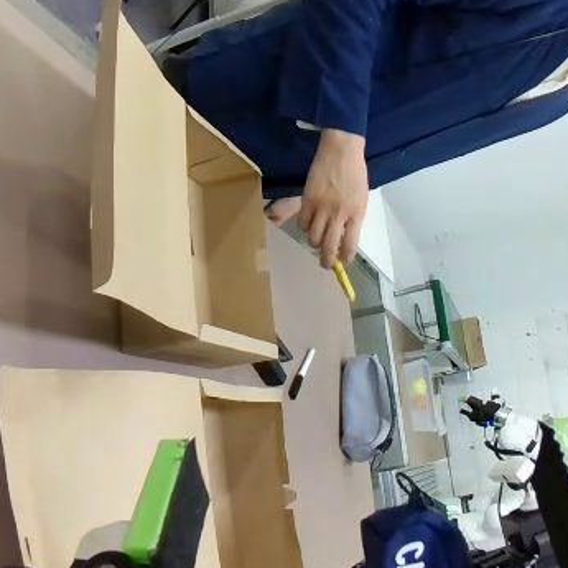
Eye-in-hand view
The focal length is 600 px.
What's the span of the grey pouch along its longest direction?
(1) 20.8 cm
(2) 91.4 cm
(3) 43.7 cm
1
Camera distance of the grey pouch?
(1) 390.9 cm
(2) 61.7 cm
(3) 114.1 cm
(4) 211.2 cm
3
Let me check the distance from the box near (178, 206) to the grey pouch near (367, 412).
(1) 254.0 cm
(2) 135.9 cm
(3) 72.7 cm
3
